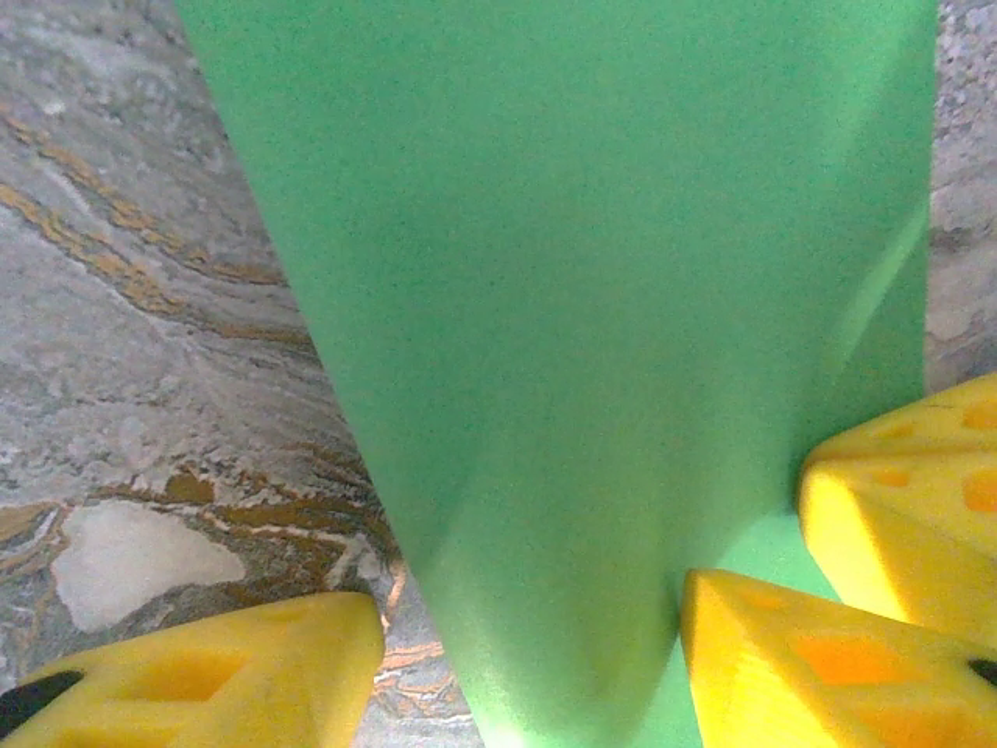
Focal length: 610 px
gripper move toward the sheet located at 592,312 (inches; use signs: + is right and down and forward): (+0.4, -1.8, +0.3)
